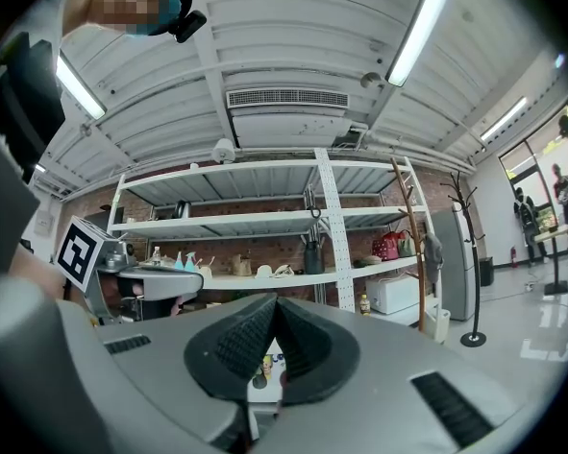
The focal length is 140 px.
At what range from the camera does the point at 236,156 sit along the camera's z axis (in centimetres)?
170.8

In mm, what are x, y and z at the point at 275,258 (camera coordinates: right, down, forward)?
(-91, 335, 1504)

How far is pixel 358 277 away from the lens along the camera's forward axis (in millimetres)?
1480

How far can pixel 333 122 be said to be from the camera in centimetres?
137.4

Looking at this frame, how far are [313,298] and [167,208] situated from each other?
6.690 feet

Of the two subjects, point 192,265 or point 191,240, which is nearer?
point 192,265

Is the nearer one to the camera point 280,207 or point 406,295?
point 406,295

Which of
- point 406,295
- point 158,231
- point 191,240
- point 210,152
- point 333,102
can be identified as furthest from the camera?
point 210,152

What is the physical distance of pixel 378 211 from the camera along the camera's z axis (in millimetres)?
985

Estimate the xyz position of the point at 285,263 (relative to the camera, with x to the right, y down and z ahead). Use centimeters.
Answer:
(2.1, 38.4, 149.8)

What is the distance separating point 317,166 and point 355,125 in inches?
43.22

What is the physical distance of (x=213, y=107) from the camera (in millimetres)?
1339

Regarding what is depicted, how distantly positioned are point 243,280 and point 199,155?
175.6 cm

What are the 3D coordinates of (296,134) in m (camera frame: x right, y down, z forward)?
(0.152, -1.092, 1.544)

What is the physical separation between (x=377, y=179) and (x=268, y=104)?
1.35 meters

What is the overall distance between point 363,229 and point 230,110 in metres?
1.99

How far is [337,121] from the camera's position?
1359 mm

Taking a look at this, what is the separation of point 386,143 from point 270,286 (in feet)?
7.30

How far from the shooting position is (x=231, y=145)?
1.16 metres

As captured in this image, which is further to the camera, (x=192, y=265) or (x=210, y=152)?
(x=210, y=152)

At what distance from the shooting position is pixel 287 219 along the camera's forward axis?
0.93 metres

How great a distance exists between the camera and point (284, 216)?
3.043 ft

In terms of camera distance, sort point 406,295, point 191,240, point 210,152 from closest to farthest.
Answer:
point 406,295, point 191,240, point 210,152
